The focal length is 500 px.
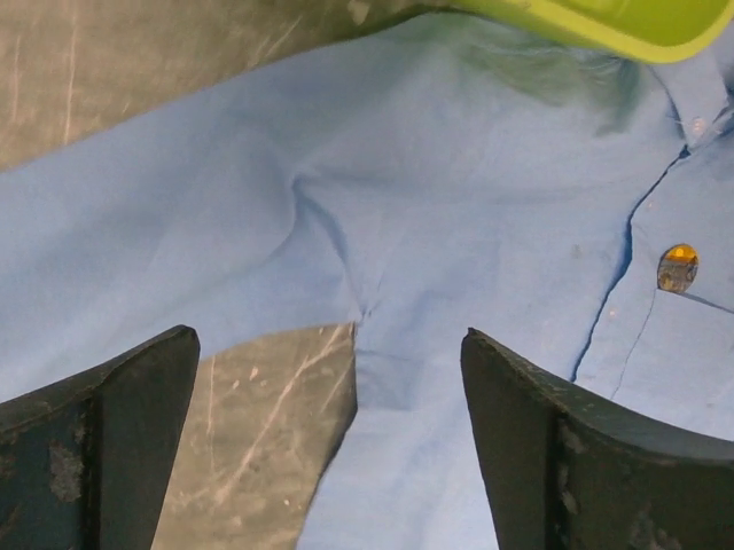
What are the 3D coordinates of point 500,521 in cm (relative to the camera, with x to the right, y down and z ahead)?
(3.0, 5.6, 11.3)

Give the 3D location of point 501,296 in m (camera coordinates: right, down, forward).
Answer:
(0.097, 0.015, 0.363)

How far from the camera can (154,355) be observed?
0.375ft

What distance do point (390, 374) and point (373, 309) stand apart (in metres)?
0.051

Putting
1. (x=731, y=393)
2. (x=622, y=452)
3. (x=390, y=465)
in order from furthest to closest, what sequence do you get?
(x=731, y=393)
(x=390, y=465)
(x=622, y=452)

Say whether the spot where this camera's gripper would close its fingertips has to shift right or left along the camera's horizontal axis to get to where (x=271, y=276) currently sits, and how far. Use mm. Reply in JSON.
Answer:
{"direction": "left", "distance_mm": 43}

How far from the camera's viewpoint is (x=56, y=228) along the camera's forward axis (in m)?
0.235

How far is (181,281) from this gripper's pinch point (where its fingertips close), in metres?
0.146

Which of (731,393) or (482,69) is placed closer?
(482,69)

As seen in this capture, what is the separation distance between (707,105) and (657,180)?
0.230 feet

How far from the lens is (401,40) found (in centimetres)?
27.7

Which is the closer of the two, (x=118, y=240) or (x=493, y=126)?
(x=118, y=240)

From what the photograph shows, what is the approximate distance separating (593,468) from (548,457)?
1.5 centimetres

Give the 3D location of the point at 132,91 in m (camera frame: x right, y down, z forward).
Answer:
(-0.119, -0.094, 0.246)

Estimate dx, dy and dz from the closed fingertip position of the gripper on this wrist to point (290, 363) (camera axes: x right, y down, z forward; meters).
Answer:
(-0.037, 0.038, 0.165)

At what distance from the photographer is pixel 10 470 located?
6.5 cm

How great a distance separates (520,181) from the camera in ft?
1.024

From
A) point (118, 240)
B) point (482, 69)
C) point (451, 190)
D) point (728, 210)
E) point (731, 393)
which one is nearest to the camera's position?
point (118, 240)

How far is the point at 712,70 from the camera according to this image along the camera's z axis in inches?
13.21

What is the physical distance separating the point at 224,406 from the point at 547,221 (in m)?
0.258

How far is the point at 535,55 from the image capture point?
30.0 centimetres

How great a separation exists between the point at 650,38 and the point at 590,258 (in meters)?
0.159

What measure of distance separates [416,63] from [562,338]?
0.241 metres

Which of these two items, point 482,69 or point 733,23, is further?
point 733,23

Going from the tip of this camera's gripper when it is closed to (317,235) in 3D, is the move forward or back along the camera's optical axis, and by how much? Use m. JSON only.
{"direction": "forward", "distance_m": 0.141}

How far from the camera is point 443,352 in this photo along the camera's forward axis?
0.349m

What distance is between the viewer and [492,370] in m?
0.118
